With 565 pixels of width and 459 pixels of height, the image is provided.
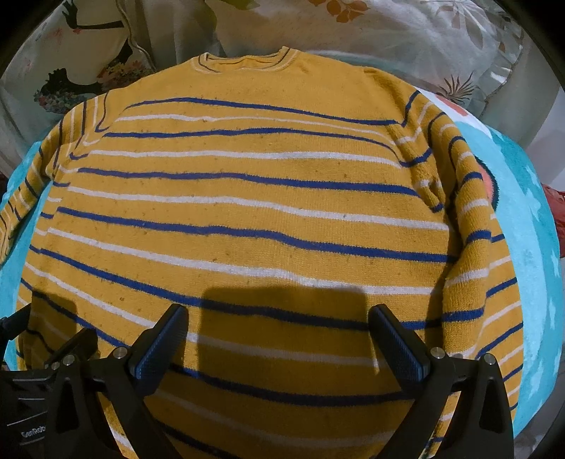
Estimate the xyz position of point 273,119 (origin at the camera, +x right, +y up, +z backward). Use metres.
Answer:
(-0.005, 0.096, -0.151)

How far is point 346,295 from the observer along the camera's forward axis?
0.10m

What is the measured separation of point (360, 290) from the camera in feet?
0.35

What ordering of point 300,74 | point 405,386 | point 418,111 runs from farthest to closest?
point 300,74 > point 418,111 > point 405,386

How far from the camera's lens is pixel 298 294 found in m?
0.10

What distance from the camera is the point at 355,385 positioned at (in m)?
0.08

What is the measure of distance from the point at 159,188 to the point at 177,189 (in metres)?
0.01

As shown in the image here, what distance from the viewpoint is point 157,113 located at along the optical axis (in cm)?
14.9

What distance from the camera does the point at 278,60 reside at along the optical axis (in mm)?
196

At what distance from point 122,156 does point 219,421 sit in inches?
7.98

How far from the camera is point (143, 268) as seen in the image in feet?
0.36

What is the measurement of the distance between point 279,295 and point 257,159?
0.09 metres

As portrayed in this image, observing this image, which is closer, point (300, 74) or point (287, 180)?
point (287, 180)

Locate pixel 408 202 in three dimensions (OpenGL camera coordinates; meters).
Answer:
(0.079, 0.025, -0.115)

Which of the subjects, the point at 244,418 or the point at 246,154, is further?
the point at 246,154

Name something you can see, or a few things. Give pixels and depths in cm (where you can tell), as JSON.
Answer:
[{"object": "turquoise blanket", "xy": [536, 247]}, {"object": "mustard-yellow sweater", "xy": [247, 197], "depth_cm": 12.6}]

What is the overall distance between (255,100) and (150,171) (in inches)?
4.26

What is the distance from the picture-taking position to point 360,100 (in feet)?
0.54
